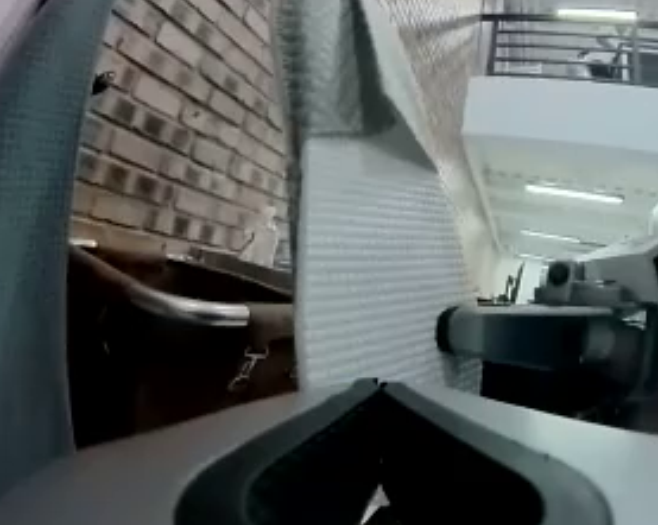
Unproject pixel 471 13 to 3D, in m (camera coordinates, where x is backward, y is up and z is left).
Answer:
(-2.643, 2.292, -1.276)

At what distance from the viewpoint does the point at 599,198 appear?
3.387 meters

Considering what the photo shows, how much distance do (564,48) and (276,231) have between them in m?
3.600

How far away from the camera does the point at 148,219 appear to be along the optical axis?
72.0 cm

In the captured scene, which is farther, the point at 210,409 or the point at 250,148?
the point at 250,148

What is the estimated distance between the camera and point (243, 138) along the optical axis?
88.7cm

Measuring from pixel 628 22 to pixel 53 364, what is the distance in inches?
173.64

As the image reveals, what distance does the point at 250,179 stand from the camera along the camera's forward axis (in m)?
0.947

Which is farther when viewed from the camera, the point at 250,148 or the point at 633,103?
the point at 633,103

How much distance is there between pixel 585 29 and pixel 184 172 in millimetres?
3951

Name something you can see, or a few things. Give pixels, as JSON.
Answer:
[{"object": "grey garment", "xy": [10, 248]}, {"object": "slipper", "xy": [364, 203]}]

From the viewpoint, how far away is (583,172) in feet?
9.834

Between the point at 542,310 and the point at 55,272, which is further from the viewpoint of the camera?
the point at 55,272

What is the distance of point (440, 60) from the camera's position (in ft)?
6.912

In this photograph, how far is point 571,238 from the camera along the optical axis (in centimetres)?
476.2

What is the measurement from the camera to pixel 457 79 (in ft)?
8.303

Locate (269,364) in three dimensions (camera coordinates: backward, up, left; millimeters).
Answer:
(-444, -127, 74)

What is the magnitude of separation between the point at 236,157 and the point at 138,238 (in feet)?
1.053
